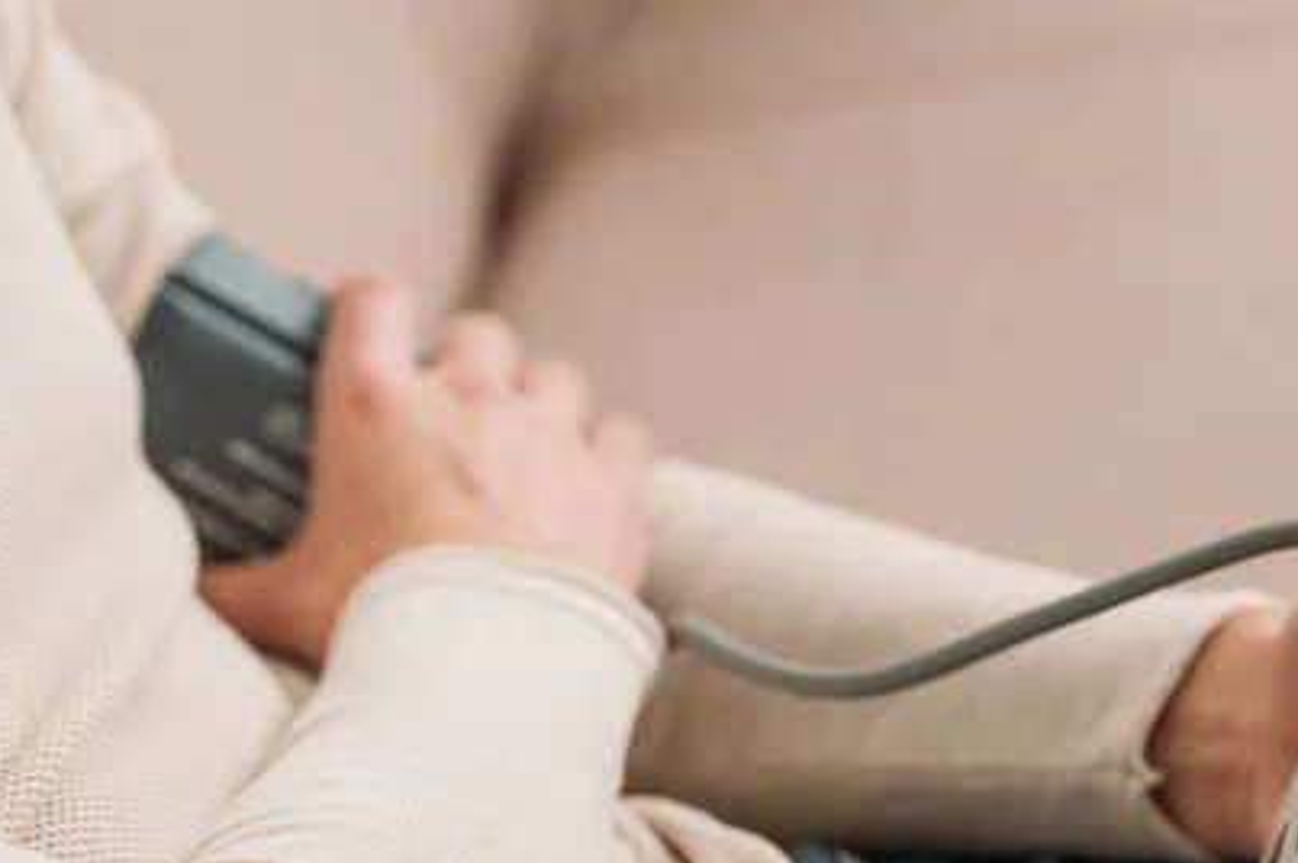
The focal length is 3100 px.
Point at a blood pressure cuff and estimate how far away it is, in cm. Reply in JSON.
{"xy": [230, 394], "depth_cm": 110.5}
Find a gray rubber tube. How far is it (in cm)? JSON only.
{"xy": [1035, 616], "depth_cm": 102.5}
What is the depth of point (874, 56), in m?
1.476
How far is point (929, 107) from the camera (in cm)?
144.7
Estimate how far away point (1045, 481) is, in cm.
130.3
